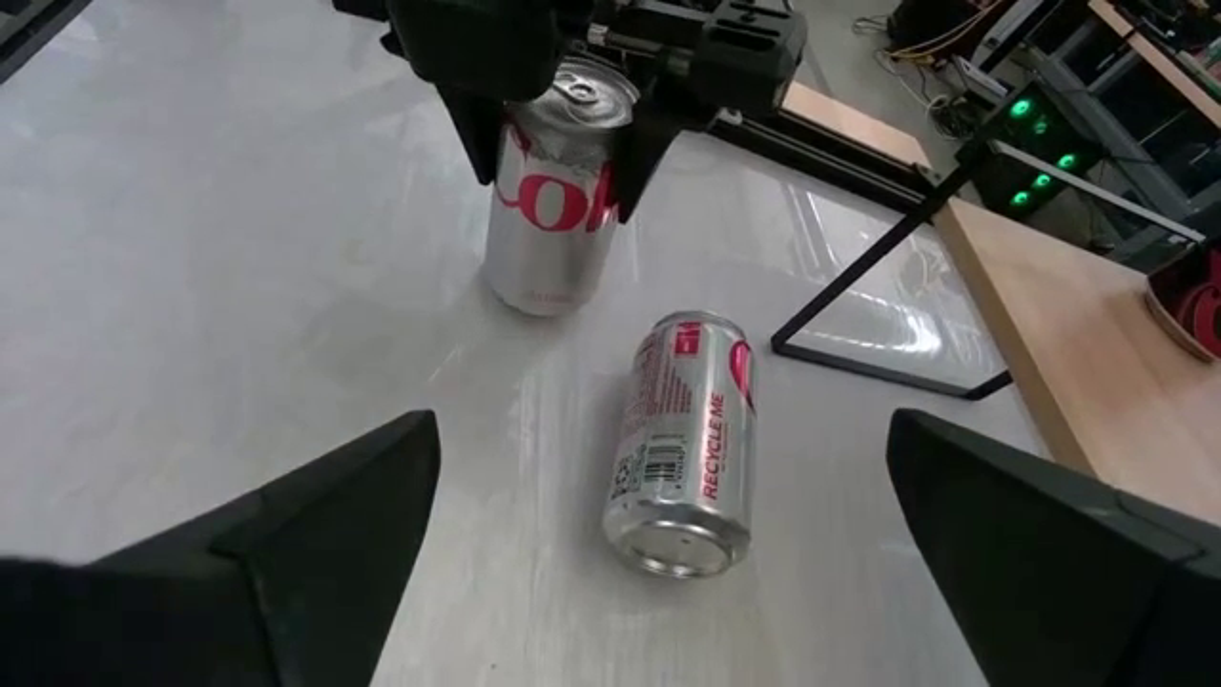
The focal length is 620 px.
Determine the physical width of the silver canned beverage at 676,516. 6.0 cm.
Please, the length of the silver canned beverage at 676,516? 12.6 cm.
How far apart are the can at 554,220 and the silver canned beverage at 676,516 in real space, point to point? 14.1 cm.
